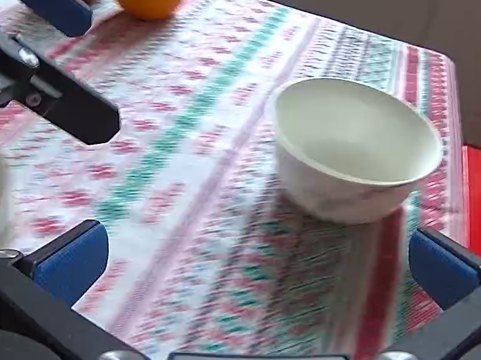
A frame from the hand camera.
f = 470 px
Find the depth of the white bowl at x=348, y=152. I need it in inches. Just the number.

12.7

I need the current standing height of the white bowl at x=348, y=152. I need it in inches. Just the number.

2.2

